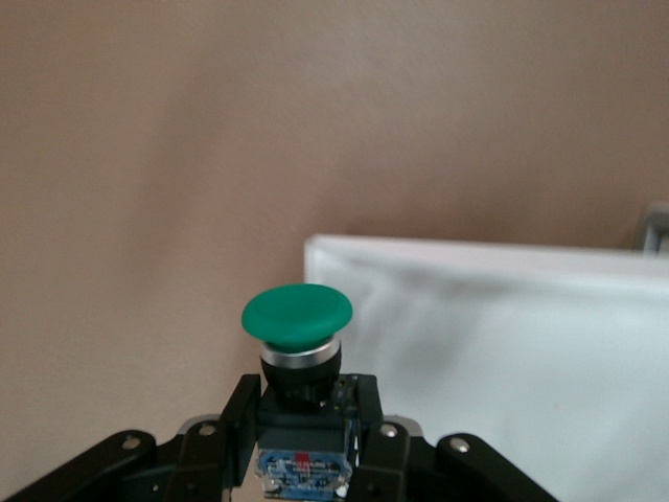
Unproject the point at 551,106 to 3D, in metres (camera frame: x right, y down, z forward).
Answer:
(0.130, -0.089, 0.243)

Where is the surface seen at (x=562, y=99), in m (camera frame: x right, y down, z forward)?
(0.136, -0.092, 0.242)

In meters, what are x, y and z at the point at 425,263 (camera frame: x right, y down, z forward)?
(0.042, 0.005, 0.192)

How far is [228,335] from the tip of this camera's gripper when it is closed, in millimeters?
161

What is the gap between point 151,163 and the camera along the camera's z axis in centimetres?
28.1

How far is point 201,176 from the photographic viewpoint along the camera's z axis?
279 millimetres

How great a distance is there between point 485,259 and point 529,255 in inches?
0.95

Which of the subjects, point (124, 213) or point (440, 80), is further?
point (124, 213)

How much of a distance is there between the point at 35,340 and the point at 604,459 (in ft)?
1.426

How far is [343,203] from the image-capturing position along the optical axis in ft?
0.894

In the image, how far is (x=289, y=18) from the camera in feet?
0.811

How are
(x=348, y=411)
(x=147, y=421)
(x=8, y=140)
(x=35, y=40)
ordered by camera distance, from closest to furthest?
(x=348, y=411), (x=35, y=40), (x=8, y=140), (x=147, y=421)

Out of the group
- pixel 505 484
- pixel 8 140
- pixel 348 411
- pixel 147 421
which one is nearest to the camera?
pixel 505 484

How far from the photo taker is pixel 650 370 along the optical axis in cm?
23.8

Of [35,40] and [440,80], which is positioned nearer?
[440,80]

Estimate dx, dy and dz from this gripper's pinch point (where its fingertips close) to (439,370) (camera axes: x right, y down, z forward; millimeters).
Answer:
(70, 9, 71)

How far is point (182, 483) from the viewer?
8.9 cm

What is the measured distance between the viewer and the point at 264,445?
14.4 cm

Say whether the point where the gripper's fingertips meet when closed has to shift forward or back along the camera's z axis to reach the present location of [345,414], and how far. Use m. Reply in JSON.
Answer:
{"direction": "back", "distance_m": 0.026}

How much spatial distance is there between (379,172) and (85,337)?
0.877ft

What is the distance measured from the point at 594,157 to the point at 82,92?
1.107 feet

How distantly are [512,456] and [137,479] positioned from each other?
0.797ft

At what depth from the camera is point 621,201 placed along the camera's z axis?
0.827 ft

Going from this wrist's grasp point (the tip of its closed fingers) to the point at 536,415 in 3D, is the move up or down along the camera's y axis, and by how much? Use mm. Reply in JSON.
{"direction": "down", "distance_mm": 42}

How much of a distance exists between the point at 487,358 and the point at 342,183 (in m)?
0.140

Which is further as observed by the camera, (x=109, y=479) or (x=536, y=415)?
(x=536, y=415)

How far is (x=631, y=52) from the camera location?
23.1 cm
